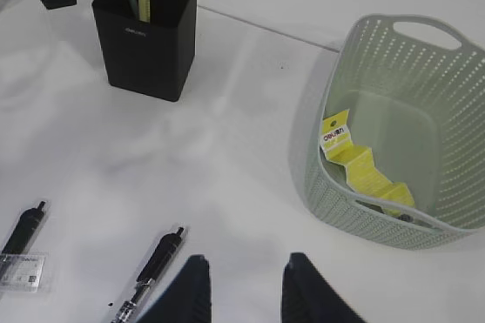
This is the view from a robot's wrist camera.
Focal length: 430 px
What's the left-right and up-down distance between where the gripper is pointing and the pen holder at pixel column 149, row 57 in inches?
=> 3.2 left, 0.4 up
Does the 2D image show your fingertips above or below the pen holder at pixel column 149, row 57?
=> below
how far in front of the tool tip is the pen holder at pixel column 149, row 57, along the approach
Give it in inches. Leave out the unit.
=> 12.1
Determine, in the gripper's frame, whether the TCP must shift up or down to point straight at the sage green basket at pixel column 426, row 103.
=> down
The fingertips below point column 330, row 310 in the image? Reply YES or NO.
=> NO
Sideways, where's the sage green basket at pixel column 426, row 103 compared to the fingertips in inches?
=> 8.2 right
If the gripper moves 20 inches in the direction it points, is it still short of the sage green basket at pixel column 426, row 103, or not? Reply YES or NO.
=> NO
